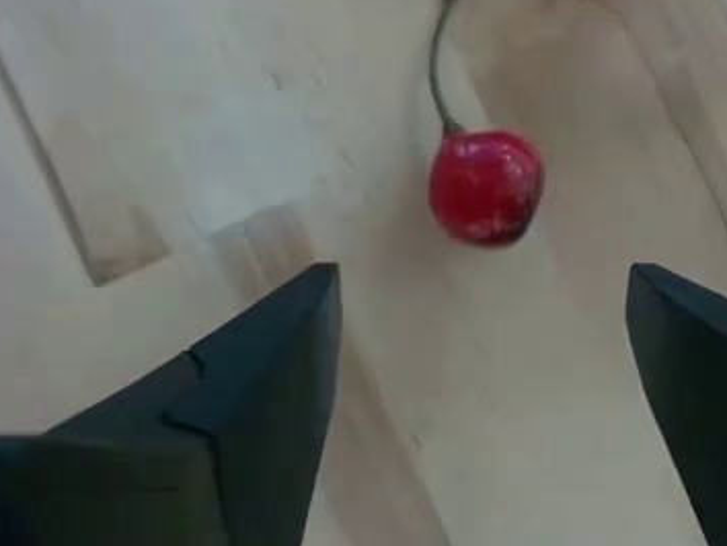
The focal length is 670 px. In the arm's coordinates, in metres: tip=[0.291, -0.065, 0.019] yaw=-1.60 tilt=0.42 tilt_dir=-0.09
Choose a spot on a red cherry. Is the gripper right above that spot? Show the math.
Red cherry: at (485, 185)
Where the gripper would land: (489, 278)
Gap right in the image ≈ -0.003 m
Gap up in the image ≈ 0.018 m
Image right, in the arm's axes = (cos(yaw), sin(yaw)) = (cos(-1.60), sin(-1.60)) = (-0.029, -1.000)
Image up, in the arm's axes = (-sin(yaw), cos(yaw)) = (1.000, -0.029)
Move = gap right × image right + gap up × image up = -0.003 × (-0.029, -1.000) + 0.018 × (1.000, -0.029) = (0.018, 0.002) m
Goal = tip + move = (0.291, -0.065) + (0.018, 0.002) = (0.309, -0.063) m
Length of the move = √(0.018² + 0.002²) = 0.018 m
Lined up (within 0.02 m)? 0.018 < 0.02, so yes
